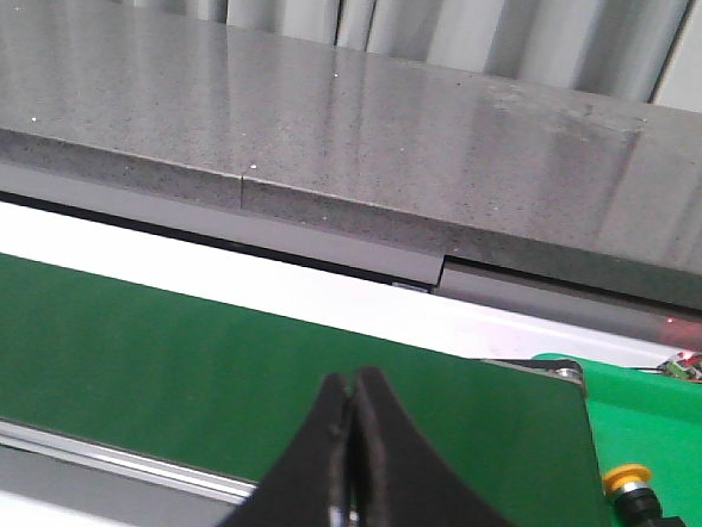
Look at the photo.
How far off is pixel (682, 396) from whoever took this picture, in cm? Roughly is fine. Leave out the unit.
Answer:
51
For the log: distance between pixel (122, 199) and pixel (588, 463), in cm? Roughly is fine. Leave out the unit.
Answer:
52
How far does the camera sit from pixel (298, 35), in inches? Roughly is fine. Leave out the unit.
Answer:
45
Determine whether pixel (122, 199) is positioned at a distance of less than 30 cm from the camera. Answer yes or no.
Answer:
no
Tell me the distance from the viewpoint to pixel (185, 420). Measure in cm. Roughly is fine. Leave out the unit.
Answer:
36
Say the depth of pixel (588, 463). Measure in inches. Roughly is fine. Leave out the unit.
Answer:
15
